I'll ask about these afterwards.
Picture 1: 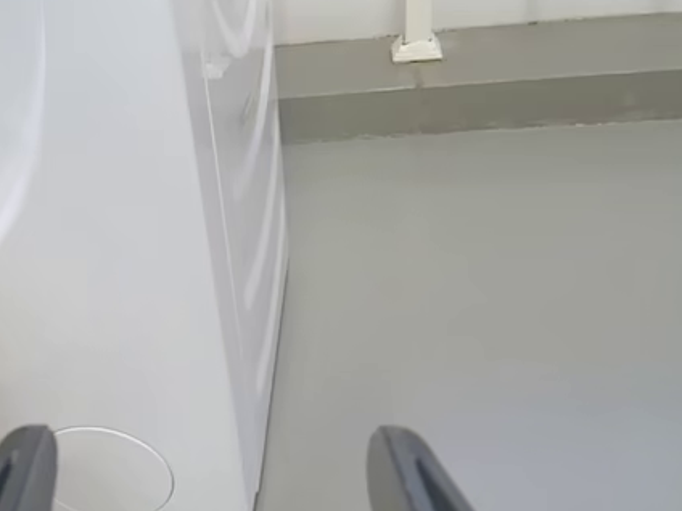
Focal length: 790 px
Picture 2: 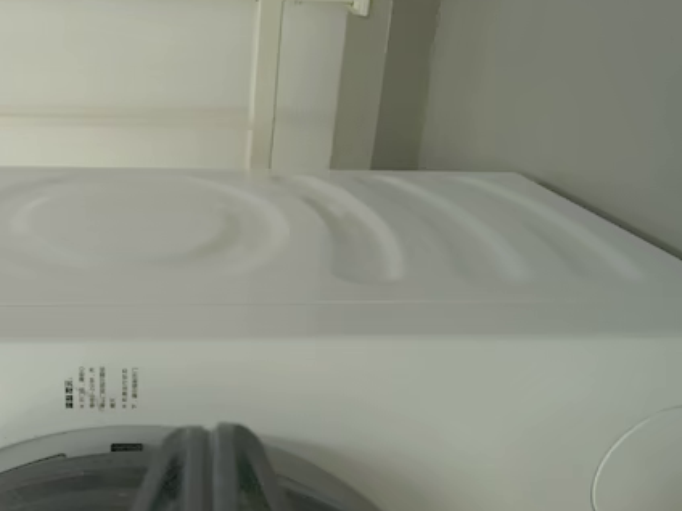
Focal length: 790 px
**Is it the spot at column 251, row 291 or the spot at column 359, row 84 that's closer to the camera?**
the spot at column 251, row 291

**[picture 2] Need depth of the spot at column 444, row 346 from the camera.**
approximately 47.6 centimeters

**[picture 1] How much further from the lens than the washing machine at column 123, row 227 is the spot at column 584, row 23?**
approximately 78.4 centimeters

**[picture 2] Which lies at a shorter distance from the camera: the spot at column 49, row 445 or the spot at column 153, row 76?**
the spot at column 49, row 445

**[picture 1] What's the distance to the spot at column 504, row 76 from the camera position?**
approximately 109.4 centimeters

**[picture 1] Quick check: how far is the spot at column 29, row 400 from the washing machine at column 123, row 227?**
approximately 15.7 centimeters

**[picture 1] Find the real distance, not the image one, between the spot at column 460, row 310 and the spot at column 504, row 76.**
approximately 41.1 centimeters

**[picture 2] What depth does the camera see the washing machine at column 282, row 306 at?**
approximately 47.0 centimeters

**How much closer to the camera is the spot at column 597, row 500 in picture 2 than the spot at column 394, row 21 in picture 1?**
59.1 centimeters

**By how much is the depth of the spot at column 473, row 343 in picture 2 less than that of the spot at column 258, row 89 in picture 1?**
10.2 centimeters

